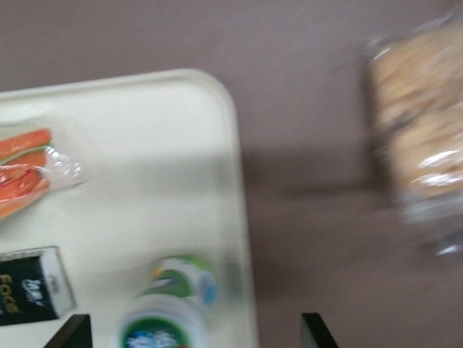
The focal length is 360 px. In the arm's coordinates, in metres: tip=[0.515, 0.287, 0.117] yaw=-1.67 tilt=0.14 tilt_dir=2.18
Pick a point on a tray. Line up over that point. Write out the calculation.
Tray: at (153, 155)
Where the gripper would land: (227, 227)
Error right in the picture ≈ -0.053 m
Error up in the picture ≈ 0.055 m
Picture right, in the arm's axes = (cos(yaw), sin(yaw)) = (cos(-1.67), sin(-1.67)) = (-0.099, -0.995)
Picture up, in the arm's axes = (-sin(yaw), cos(yaw)) = (0.995, -0.099)
Move = error right × picture right + error up × picture up = -0.053 × (-0.099, -0.995) + 0.055 × (0.995, -0.099) = (0.060, 0.047) m
New position = tip + move = (0.515, 0.287) + (0.060, 0.047) = (0.575, 0.334) m
Distance to move = √(0.060² + 0.047²) = 0.076 m
Lined up before moving (within 0.02 m)? 0.076 ≥ 0.02, so no
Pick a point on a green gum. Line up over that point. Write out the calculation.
Green gum: at (164, 337)
Where the gripper would land: (227, 227)
Error right in the picture ≈ -0.021 m
Error up in the picture ≈ -0.022 m
Picture right, in the arm's axes = (cos(yaw), sin(yaw)) = (cos(-1.67), sin(-1.67)) = (-0.099, -0.995)
Picture up, in the arm's axes = (-sin(yaw), cos(yaw)) = (0.995, -0.099)
Move = error right × picture right + error up × picture up = -0.021 × (-0.099, -0.995) + (-0.022) × (0.995, -0.099) = (-0.020, 0.023) m
New position = tip + move = (0.515, 0.287) + (-0.020, 0.023) = (0.495, 0.310) m
Distance to move = √((-0.020)² + 0.023²) = 0.030 m
Lined up before moving (within 0.02 m)? 0.030 ≥ 0.02, so no
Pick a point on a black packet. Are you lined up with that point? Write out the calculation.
Black packet: at (14, 286)
Where the gripper would land: (227, 227)
Error right in the picture ≈ -0.159 m
Error up in the picture ≈ -0.038 m
Picture right, in the arm's axes = (cos(yaw), sin(yaw)) = (cos(-1.67), sin(-1.67)) = (-0.099, -0.995)
Picture up, in the arm's axes = (-sin(yaw), cos(yaw)) = (0.995, -0.099)
Move = error right × picture right + error up × picture up = -0.159 × (-0.099, -0.995) + (-0.038) × (0.995, -0.099) = (-0.022, 0.162) m
New position = tip + move = (0.515, 0.287) + (-0.022, 0.162) = (0.493, 0.449) m
Distance to move = √((-0.022)² + 0.162²) = 0.163 m
Lined up (within 0.02 m)? 0.163 ≥ 0.02, so no
